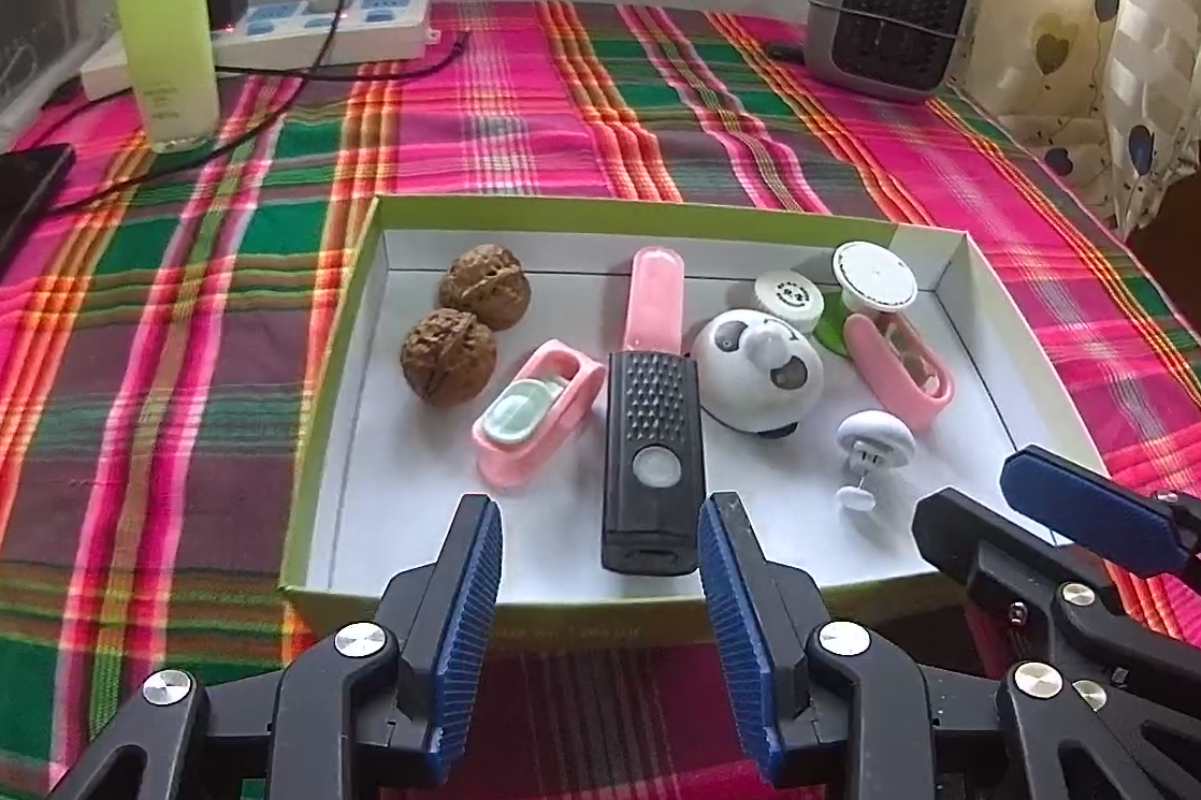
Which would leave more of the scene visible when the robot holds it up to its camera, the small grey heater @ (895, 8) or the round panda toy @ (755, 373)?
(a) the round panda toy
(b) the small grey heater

(a) the round panda toy

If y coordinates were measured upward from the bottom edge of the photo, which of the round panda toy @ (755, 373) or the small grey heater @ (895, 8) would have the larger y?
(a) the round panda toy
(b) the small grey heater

(b) the small grey heater

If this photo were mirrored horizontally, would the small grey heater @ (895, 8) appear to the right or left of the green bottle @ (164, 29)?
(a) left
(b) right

(a) left

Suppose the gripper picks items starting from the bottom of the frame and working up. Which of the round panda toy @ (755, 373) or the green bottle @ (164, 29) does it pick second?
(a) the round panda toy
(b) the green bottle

(b) the green bottle

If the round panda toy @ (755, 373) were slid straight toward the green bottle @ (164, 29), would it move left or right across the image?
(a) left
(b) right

(a) left

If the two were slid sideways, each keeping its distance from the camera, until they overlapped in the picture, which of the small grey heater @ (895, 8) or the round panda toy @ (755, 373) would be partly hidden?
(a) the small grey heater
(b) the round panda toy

(a) the small grey heater

